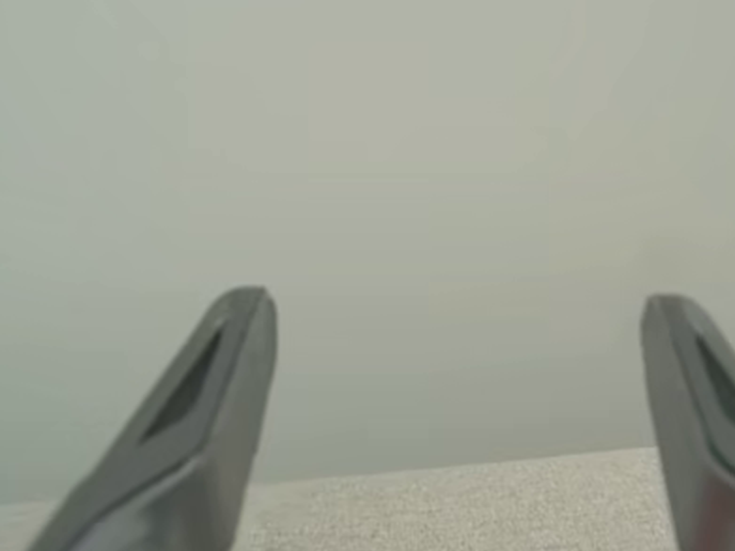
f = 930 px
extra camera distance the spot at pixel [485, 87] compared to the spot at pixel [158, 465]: 504mm
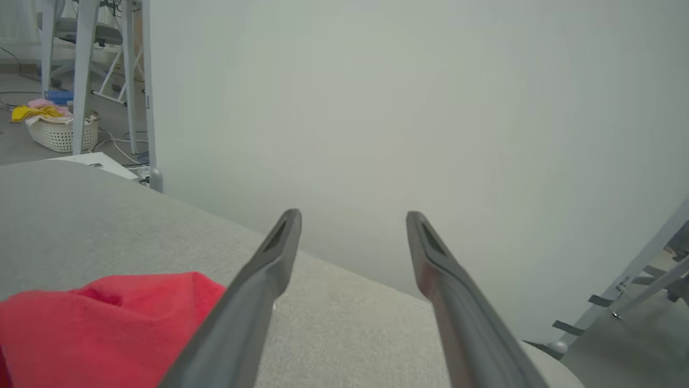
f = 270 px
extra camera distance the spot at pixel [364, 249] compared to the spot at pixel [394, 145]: 116mm
